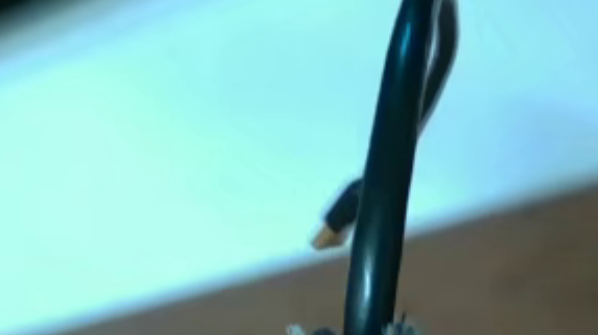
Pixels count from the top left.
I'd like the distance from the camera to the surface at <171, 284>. 87.0 cm.
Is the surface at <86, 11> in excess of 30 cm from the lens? Yep.
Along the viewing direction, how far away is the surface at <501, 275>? 68.2 cm.
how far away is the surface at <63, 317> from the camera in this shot 92.9 cm.
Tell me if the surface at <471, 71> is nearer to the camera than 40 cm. Nope.
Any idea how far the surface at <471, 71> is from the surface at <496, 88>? 3.3 cm.
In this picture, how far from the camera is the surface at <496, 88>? 64.8 cm.
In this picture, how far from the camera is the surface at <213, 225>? 79.6 cm.
